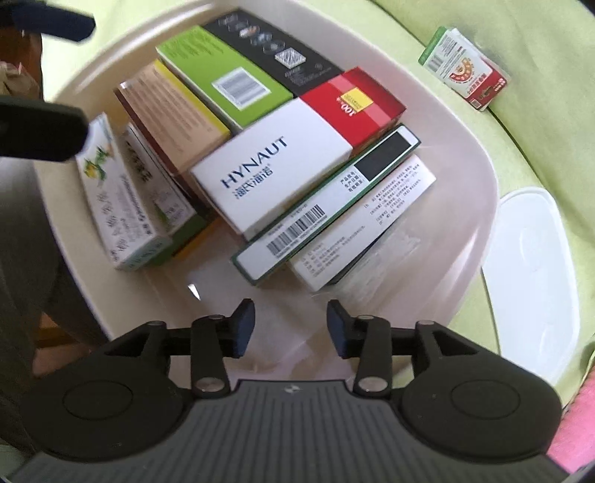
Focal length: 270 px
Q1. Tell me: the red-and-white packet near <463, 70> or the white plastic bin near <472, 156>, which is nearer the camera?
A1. The white plastic bin is the nearer one.

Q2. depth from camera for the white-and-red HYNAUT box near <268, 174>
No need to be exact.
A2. It's about 7 in away.

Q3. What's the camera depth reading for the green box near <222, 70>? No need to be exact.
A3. Close to 7 in.

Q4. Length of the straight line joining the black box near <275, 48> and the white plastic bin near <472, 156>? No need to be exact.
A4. Roughly 8 in in a straight line.

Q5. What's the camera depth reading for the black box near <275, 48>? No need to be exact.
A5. About 8 in.

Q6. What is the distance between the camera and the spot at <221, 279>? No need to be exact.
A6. 10 in or so.

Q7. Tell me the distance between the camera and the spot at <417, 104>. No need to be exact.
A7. Its depth is about 8 in.

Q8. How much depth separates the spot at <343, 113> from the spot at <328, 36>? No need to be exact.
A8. Around 1 in, I think.

